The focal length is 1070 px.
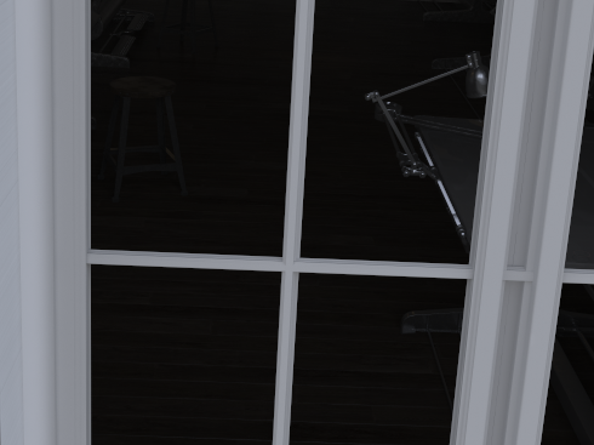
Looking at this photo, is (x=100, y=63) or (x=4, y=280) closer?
(x=4, y=280)

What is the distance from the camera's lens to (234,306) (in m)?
4.08

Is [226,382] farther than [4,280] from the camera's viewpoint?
Yes

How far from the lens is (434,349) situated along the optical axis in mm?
3808

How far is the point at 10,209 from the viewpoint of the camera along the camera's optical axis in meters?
1.40

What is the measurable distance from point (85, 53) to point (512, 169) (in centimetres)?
60

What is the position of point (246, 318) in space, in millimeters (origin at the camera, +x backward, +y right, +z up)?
(-3996, -185, -350)

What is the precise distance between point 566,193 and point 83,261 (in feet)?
2.22

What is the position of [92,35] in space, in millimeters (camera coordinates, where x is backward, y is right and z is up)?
(-7507, -1446, 1320)

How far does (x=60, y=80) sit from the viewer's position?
55.3 inches

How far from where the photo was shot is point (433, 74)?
781 centimetres

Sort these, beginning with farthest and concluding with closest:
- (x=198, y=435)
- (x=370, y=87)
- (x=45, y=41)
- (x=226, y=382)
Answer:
1. (x=370, y=87)
2. (x=226, y=382)
3. (x=198, y=435)
4. (x=45, y=41)

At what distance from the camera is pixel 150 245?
4574 mm

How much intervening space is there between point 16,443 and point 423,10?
366 inches

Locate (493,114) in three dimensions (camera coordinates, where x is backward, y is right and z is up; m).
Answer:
(-1.45, 0.27, 0.15)

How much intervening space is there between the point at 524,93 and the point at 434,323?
261cm

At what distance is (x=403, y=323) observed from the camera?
3.93 meters

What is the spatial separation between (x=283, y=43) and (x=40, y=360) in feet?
23.7

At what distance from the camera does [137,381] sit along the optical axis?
139 inches

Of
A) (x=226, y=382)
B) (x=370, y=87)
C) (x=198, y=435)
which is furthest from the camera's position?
(x=370, y=87)

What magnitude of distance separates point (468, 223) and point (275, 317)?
135cm

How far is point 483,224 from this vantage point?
150cm

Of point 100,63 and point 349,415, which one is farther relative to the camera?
point 100,63
